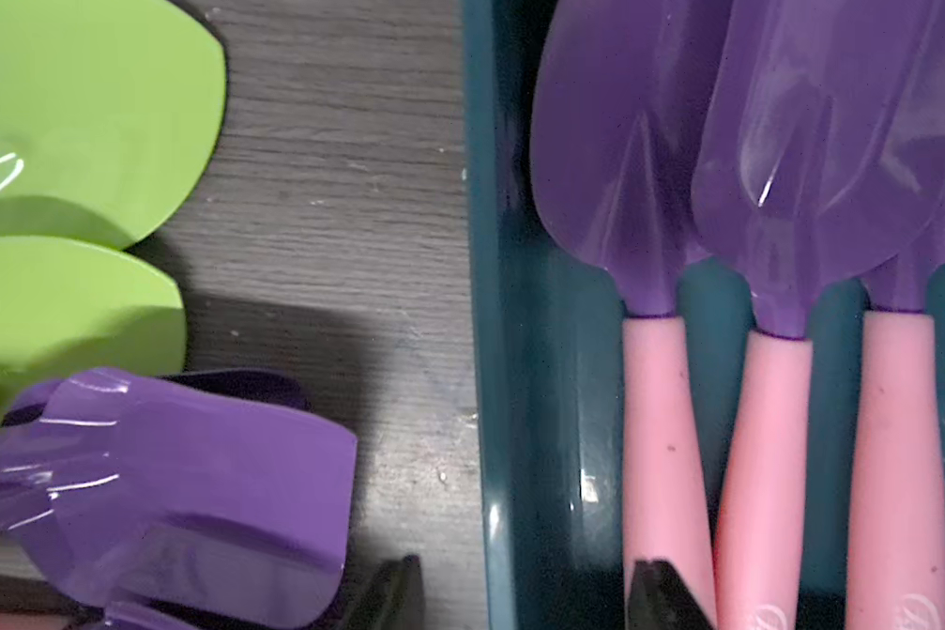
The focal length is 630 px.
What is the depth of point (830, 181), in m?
0.151
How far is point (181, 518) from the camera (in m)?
0.175
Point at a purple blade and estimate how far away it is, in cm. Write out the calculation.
Position in the image: (636, 35)
Opposite edges: (541, 61), (712, 83)
Span in the image = sqrt((712 - 541)**2 + (83 - 61)**2) = 172 px
Physical span ~ 4.1 cm
Depth = focal length * physical span / span in the image = 630 * 4.1 / 172 = 15.0 cm
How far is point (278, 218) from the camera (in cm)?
18.2
